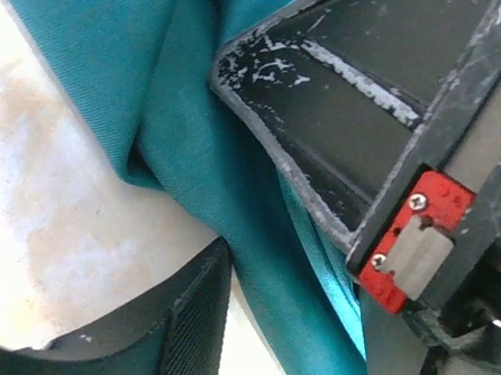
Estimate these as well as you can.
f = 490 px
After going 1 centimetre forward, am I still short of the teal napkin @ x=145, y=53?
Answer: Yes.
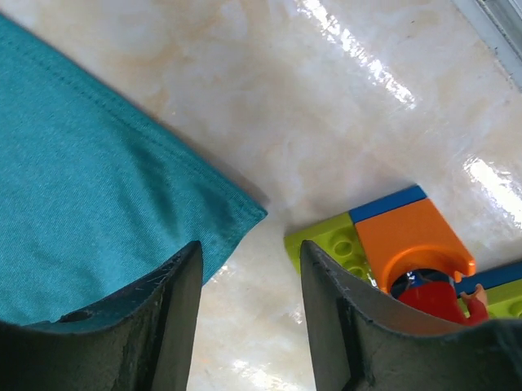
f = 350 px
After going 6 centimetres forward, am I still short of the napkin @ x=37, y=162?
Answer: No.
